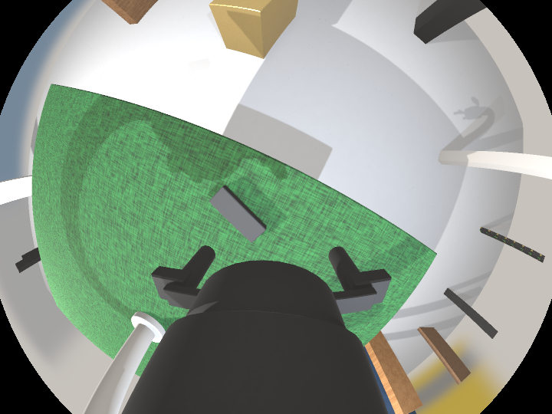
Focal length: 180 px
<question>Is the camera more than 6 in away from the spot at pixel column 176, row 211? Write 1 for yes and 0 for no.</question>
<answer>1</answer>
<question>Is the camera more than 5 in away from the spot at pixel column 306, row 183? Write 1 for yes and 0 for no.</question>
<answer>1</answer>
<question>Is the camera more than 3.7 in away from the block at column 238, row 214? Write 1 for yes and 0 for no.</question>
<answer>1</answer>
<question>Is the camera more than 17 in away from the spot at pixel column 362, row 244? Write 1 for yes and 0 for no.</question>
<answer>0</answer>
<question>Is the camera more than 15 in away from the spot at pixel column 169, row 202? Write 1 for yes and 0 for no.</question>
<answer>0</answer>
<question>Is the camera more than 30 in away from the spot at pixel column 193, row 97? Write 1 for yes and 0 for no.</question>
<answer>1</answer>
